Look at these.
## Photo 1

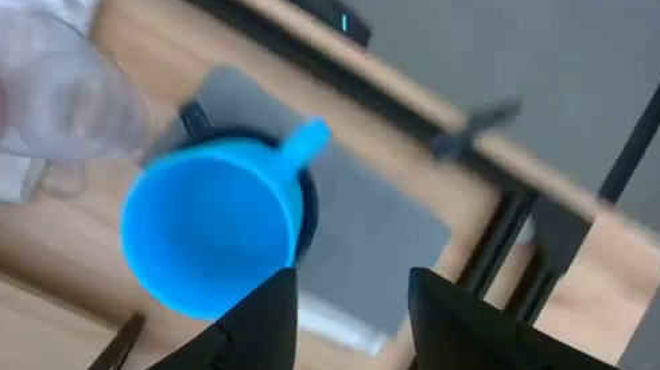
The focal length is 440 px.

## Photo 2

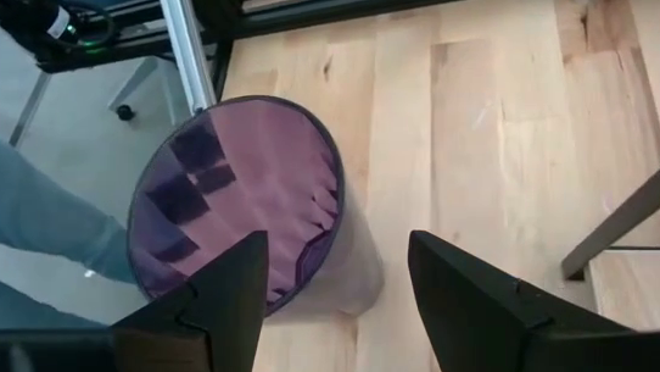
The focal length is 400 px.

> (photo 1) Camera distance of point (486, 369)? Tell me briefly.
The camera's distance to point (486, 369) comes out to 6.8 centimeters.
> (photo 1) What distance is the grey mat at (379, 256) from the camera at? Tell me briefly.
The depth of the grey mat at (379, 256) is 36.4 centimeters.
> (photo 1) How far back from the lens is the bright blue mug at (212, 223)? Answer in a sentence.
Relative to the camera, the bright blue mug at (212, 223) sits at a depth of 22.3 centimeters.
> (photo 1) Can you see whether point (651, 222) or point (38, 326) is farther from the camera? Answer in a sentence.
Seen from the camera, of point (651, 222) and point (38, 326) the further one is point (651, 222).
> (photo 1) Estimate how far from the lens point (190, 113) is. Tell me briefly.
The distance between the lens and point (190, 113) is 28.7 centimeters.
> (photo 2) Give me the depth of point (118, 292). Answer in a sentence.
From where the picture was taken, point (118, 292) is about 123.9 centimeters away.
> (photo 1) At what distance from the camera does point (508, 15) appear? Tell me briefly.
Point (508, 15) sits 132.7 centimeters from the camera.
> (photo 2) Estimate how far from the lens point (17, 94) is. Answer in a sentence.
The estimated depth of point (17, 94) from the camera is 195.9 centimeters.
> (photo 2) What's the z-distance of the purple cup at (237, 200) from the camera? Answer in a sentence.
The distance from the camera to the purple cup at (237, 200) is 17.0 centimeters.
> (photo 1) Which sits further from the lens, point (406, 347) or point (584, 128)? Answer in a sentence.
Between point (584, 128) and point (406, 347), the more distant from the lens is point (584, 128).
